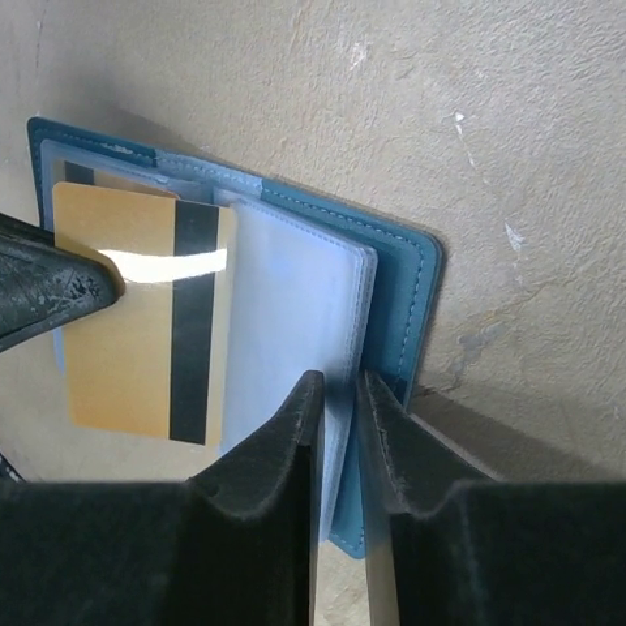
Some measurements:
1. which way to nudge the arm for the thin orange-gold plastic credit card located at (x=145, y=351), left or right
left
2. How far in the gripper's pointing direction does the thin orange-gold plastic credit card located at (x=145, y=351) lie beyond the fingertips (millimetres)? No need to be exact. Digits only.
24
